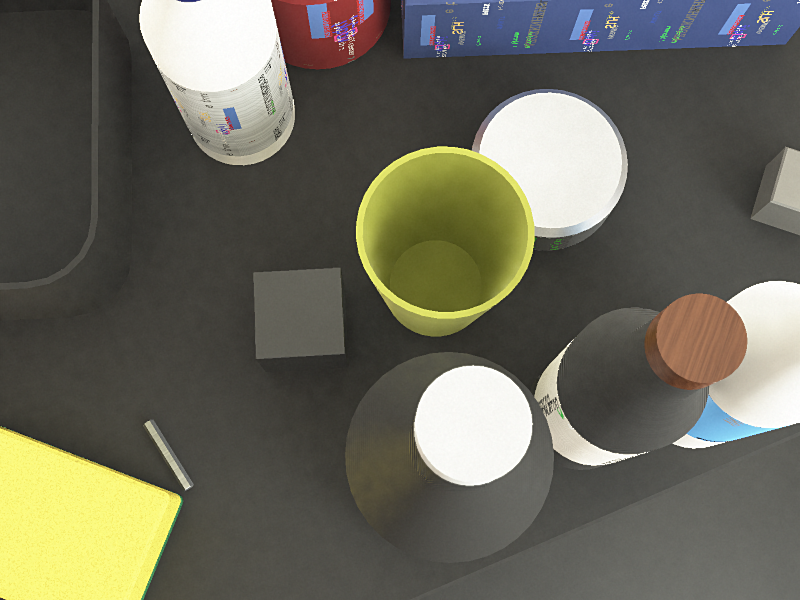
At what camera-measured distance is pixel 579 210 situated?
1.841 ft

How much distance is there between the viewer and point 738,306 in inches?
17.17

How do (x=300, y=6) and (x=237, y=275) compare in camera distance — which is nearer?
(x=300, y=6)

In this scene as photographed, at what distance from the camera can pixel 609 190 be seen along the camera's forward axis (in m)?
0.564

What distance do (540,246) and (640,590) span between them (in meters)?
0.947

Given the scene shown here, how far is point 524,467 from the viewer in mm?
350

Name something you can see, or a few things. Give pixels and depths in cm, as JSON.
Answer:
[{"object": "bottle", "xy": [459, 447], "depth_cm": 26.9}]

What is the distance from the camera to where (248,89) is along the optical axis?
20.11 inches

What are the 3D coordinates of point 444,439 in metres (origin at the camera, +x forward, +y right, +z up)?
(0.270, 0.011, -0.036)

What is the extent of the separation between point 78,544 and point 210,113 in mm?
223

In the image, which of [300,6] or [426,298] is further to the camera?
[426,298]

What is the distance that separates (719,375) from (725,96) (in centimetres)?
31.6

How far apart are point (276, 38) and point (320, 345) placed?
0.153 metres

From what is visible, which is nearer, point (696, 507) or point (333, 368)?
point (333, 368)

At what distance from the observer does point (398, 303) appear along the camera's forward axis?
0.472 m

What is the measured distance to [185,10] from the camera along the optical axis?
457 mm

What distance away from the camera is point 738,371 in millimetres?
427

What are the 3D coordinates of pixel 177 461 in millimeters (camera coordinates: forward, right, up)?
(562, -119, -86)
